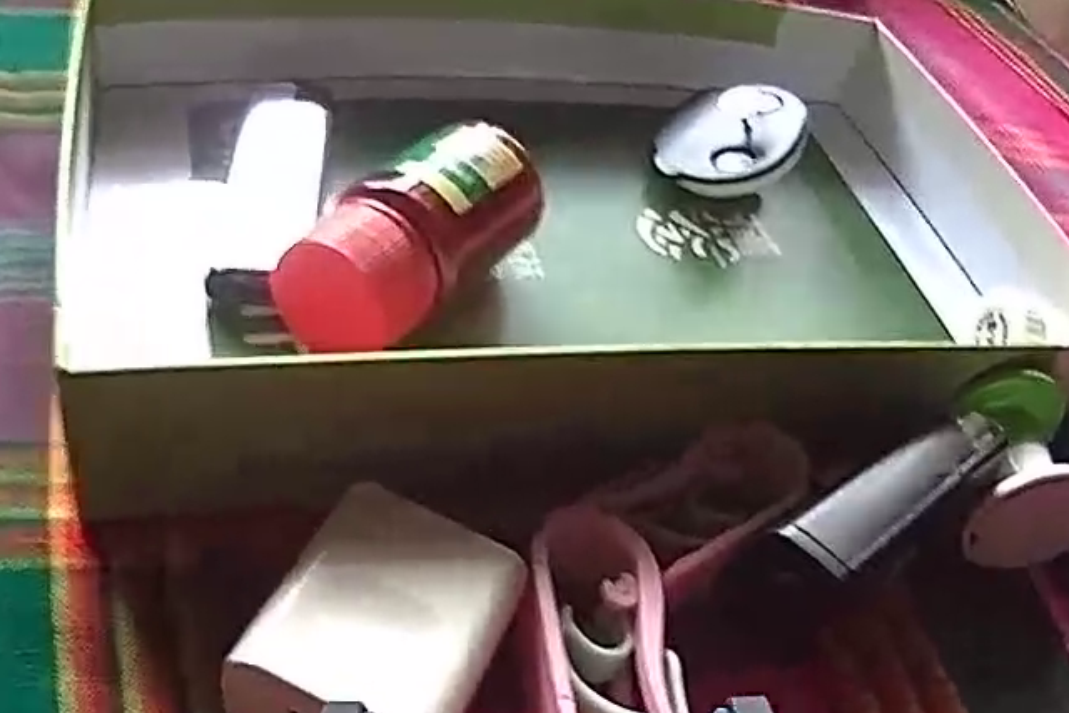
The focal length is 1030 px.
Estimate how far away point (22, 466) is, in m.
0.168
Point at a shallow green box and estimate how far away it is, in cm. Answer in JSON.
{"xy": [144, 64], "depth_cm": 24.3}
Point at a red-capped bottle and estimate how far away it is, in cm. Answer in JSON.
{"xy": [411, 239], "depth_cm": 18.6}
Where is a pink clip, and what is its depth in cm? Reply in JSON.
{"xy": [610, 665], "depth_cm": 15.5}
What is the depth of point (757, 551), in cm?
17.5
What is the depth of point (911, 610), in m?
0.198
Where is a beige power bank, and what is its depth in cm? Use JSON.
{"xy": [385, 633], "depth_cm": 14.4}
